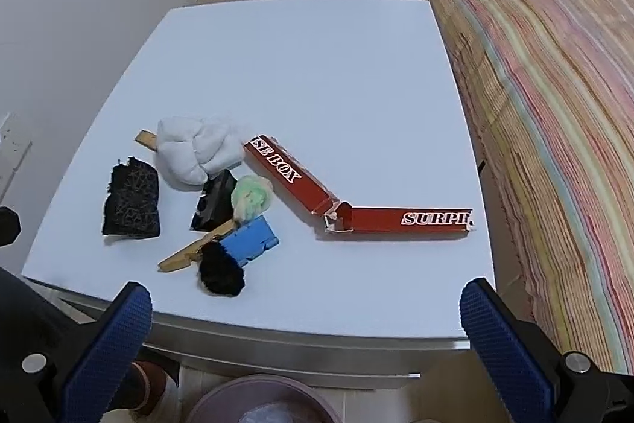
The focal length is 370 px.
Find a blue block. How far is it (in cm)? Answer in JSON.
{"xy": [254, 238], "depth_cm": 22.6}
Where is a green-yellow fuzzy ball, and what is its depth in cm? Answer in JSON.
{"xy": [251, 197], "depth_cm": 23.4}
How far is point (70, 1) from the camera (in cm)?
70.3
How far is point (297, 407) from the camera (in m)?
0.531
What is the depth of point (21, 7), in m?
0.541
